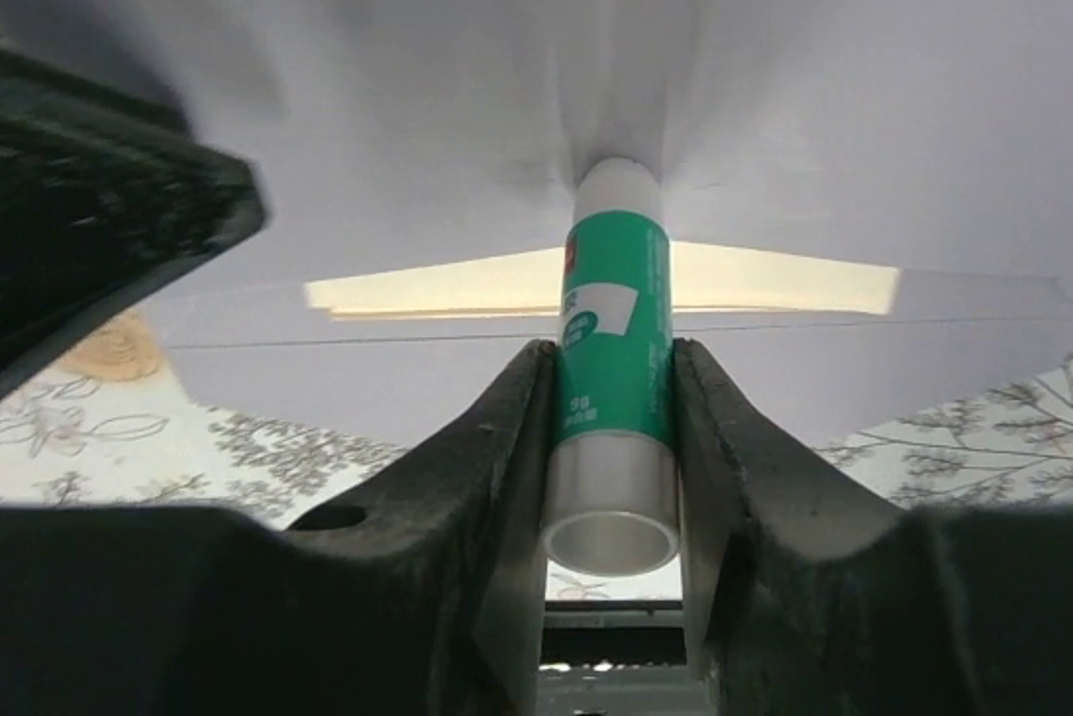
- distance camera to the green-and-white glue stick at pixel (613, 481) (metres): 0.114
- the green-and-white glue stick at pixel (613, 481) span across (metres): 0.017
